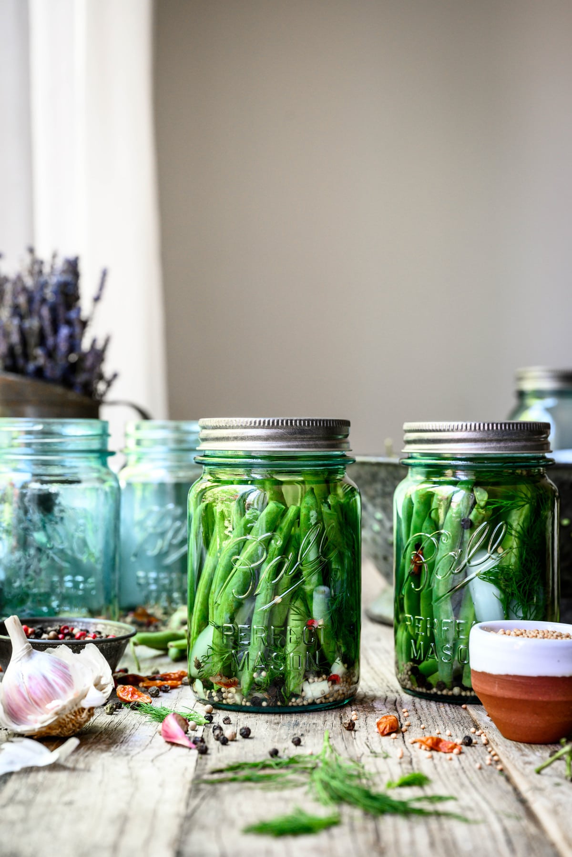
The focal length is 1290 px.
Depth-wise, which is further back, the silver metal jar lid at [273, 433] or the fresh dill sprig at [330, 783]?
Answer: the silver metal jar lid
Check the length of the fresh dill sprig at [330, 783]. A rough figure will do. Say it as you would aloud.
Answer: eleven centimetres
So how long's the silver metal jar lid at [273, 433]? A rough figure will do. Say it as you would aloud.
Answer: seven centimetres
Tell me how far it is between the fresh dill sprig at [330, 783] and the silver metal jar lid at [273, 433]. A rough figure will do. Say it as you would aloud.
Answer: seventeen centimetres
